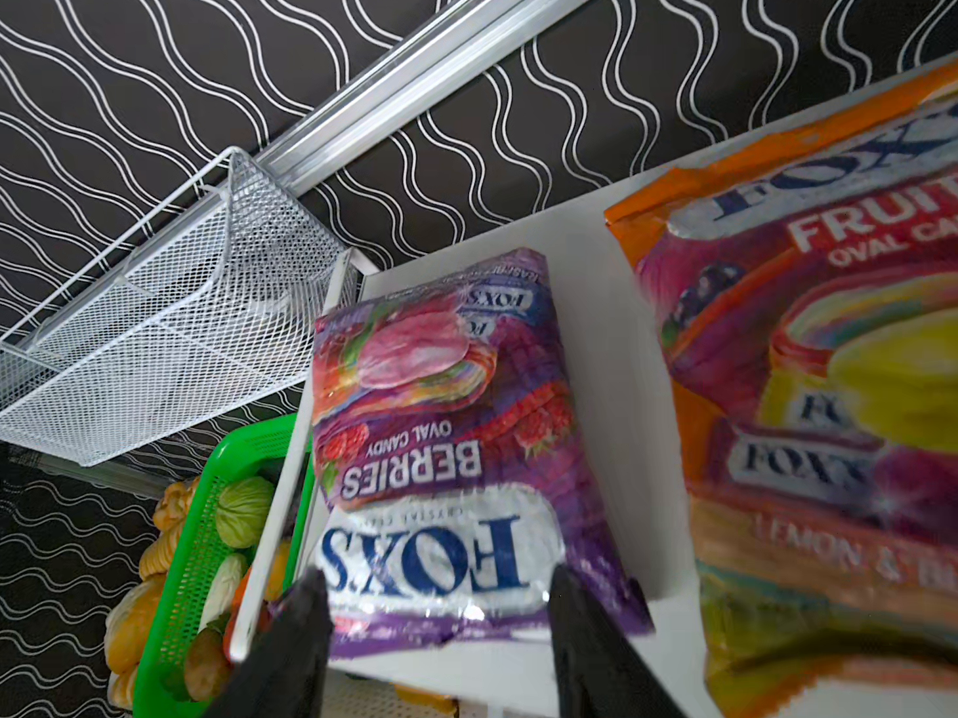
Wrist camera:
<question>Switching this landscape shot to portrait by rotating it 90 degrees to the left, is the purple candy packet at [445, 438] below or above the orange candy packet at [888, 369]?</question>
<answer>Below.</answer>
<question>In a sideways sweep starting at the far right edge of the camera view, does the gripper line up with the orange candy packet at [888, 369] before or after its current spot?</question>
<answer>Before.</answer>
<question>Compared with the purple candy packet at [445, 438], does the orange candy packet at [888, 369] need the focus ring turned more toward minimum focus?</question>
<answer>Yes.</answer>
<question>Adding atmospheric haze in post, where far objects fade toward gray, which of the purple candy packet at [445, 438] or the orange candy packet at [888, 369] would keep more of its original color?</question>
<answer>The orange candy packet.</answer>
